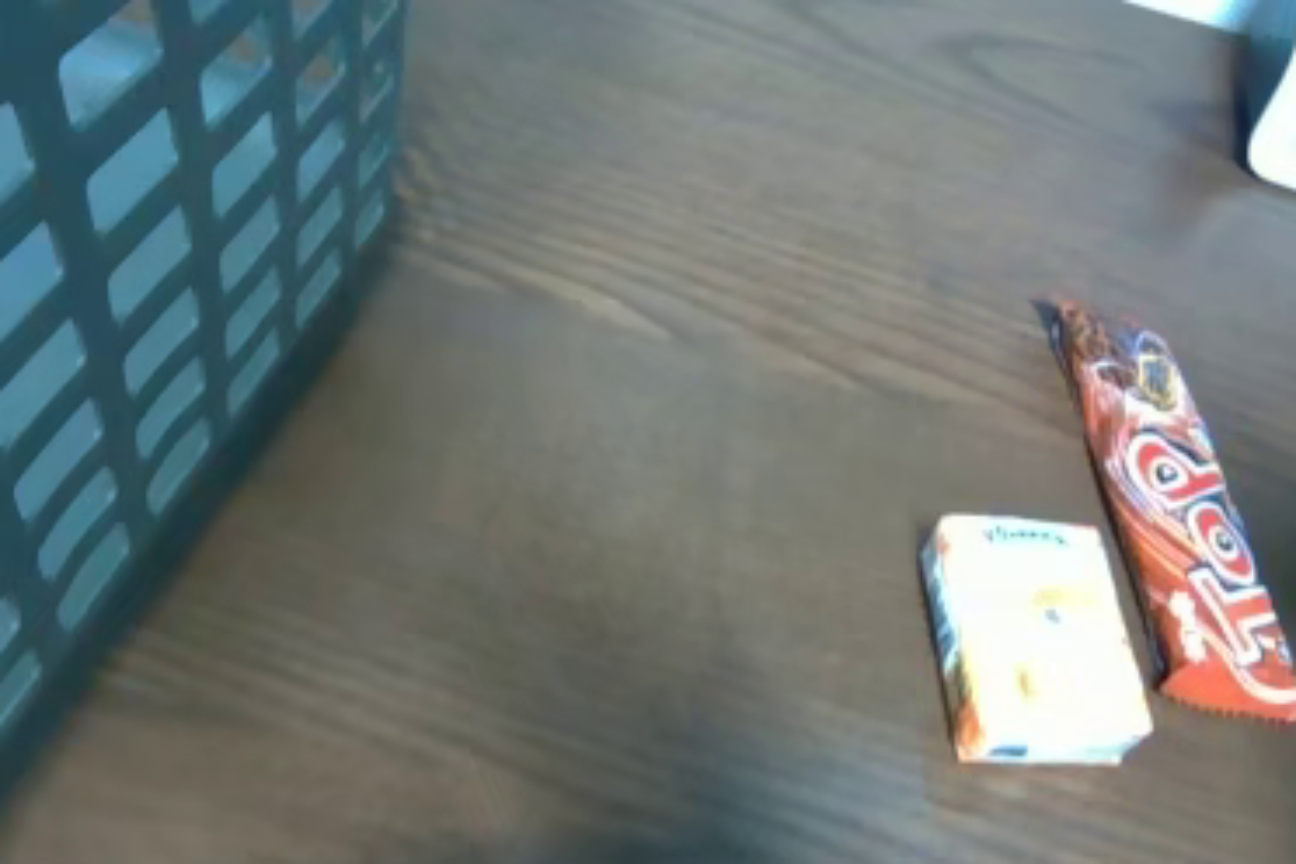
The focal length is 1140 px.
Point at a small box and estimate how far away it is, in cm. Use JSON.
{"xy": [1029, 628], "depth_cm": 33.5}
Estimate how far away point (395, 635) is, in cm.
32.0
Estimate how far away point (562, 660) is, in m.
0.326
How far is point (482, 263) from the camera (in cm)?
40.3
